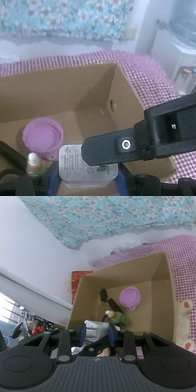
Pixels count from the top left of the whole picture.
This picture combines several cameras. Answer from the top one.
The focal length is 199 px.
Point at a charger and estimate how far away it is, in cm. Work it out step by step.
Location: (85, 165)
Endpoints: (58, 166), (117, 166)
Size in the image = 117 - 58 = 59 px
Actual size: about 3.8 cm
Depth = focal length * actual size / size in the image = 199 * 3.8 / 59 = 12.8 cm
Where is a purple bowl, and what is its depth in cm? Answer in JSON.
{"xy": [43, 136], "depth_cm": 34.0}
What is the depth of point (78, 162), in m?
0.12
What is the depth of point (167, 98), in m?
0.44
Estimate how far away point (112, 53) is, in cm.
51.6
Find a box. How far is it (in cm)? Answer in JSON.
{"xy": [40, 102], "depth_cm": 35.0}
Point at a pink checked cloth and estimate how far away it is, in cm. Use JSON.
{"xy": [151, 73], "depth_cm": 48.4}
